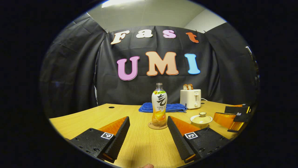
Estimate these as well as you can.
Prompt: Please report the distance between the lens and the coaster at (157, 126).
a: 15.5 inches b: 4.3 inches c: 10.1 inches d: 6.6 inches
Response: c

Prompt: For the spot at (109, 50) and the spot at (151, 109), whose distance to the camera is larger?
a: the spot at (109, 50) b: the spot at (151, 109)
Response: a

Prompt: So how far is the coaster at (157, 126) from the spot at (151, 109)?
a: 24.9 inches b: 14.9 inches c: 8.9 inches d: 41.7 inches
Response: c

Prompt: What's the distance from my viewpoint to the spot at (138, 111)?
a: 19.0 inches b: 37.4 inches c: 73.4 inches
Response: a

Prompt: Which is closer: the spot at (176, 99), the spot at (133, 38)?
a: the spot at (133, 38) b: the spot at (176, 99)
Response: b

Prompt: Not the pixel distance, the real one: how far is the spot at (176, 99) from the spot at (109, 50)?
a: 73.1 inches b: 41.7 inches
Response: b

